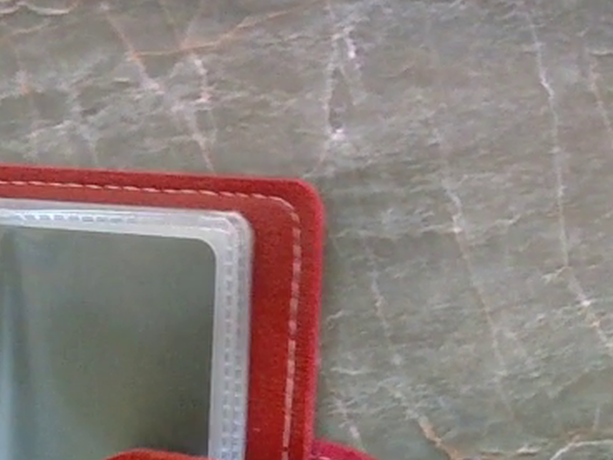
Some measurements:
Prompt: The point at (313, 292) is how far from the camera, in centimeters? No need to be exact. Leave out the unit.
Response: 10

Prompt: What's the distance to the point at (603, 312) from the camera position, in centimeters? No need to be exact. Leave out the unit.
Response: 10

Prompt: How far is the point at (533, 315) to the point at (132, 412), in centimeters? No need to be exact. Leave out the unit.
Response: 6

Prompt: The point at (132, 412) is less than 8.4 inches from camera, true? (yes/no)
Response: Yes.

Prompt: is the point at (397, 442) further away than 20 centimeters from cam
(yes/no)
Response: No.

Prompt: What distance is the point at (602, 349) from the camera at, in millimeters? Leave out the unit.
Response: 103

